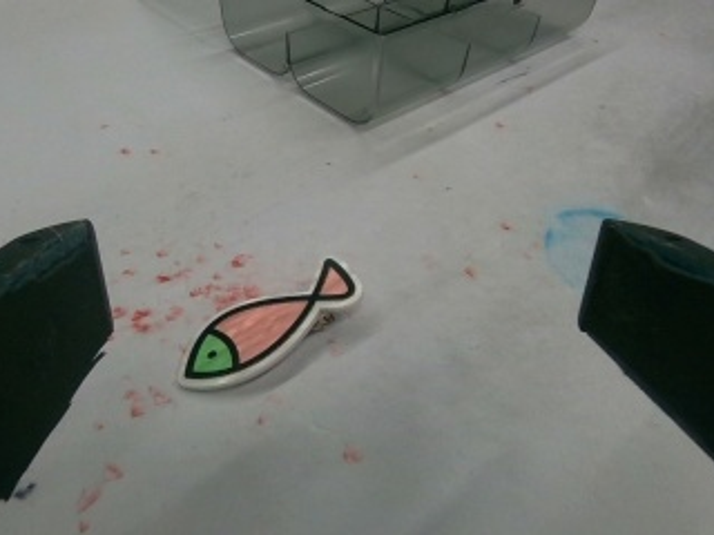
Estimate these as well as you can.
1. Roughly how far is the spot at (404, 375) from the fish clip seen at (275, 326) in the actual scene? No need to be exact. Use a full sentence.
The straight-line distance between the spot at (404, 375) and the fish clip seen at (275, 326) is 39 mm.
2. Where along the depth axis is the spot at (163, 493), counting from the camera? No need to be exact. Use a full sentence.
The depth at the spot at (163, 493) is 110 mm.
3. does the spot at (592, 190) exceed 400 mm in distance from the camera
No.
4. Next, the distance between the spot at (56, 119) and the spot at (683, 108). No need to be exact. Use a full sentence.
The vector from the spot at (56, 119) to the spot at (683, 108) has a length of 304 mm.
